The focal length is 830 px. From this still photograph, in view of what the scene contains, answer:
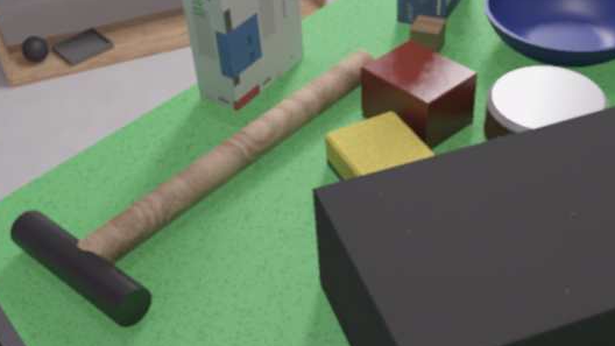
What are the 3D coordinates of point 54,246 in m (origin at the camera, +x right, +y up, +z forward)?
(-0.157, -0.046, 0.517)

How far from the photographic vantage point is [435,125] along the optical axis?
0.59m

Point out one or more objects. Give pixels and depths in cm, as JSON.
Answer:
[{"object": "bowl", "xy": [571, 14], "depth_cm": 72.5}, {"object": "box", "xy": [565, 267], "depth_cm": 40.3}, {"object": "block", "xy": [429, 33], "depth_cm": 68.3}]

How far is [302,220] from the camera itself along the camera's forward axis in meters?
0.56

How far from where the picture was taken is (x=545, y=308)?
0.38m

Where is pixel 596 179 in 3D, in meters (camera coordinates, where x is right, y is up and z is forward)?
(0.158, -0.004, 0.450)

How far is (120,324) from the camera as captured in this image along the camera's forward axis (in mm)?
486

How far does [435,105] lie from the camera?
57.9 cm

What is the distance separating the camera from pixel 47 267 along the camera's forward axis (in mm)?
520

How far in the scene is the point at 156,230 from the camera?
21.42 inches

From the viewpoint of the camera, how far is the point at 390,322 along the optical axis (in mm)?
384
